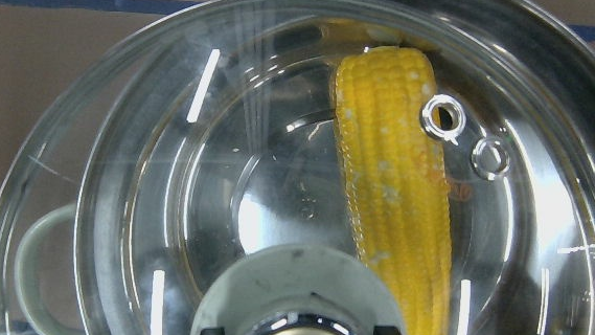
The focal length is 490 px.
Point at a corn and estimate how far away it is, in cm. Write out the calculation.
Location: (393, 164)
Edge pixels: (352, 218), (447, 206)
Size in pixels = √((447 − 352)² + (218 − 206)²) = 96 px
Actual size ≈ 4.6 cm
Distance from the camera = focal length × actual size / size in pixels = 490 × 4.6 / 96 = 23.5 cm
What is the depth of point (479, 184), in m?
0.268
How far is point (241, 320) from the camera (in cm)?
14.8
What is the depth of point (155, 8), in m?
0.328
